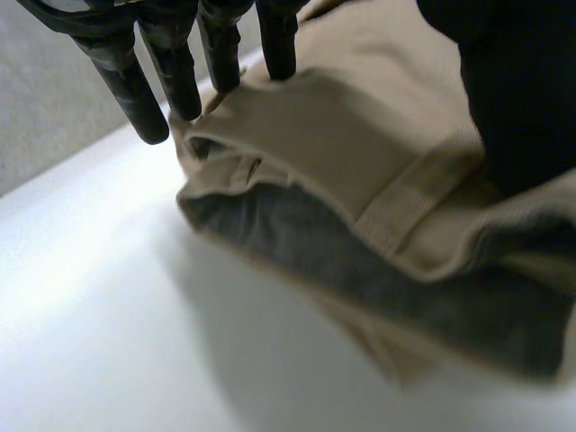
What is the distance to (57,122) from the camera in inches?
19.83

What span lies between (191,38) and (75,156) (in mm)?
258

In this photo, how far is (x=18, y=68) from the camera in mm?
463

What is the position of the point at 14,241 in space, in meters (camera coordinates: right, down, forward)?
(-0.307, 0.025, 0.392)

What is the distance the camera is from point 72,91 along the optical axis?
1.646 feet

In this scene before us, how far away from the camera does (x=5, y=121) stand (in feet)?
1.549

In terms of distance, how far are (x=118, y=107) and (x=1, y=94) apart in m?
0.140

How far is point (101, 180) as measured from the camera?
44.5 cm

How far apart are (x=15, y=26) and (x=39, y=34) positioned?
0.024 meters

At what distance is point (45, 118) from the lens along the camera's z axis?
19.47 inches

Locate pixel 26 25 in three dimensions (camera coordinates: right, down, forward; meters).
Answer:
(-0.340, -0.251, 0.454)

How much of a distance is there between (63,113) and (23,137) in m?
0.061

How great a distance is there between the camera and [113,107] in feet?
1.759

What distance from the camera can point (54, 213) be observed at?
41.7cm

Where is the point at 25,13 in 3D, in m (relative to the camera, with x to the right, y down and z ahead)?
(-0.338, -0.264, 0.452)

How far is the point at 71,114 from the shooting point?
0.510 metres
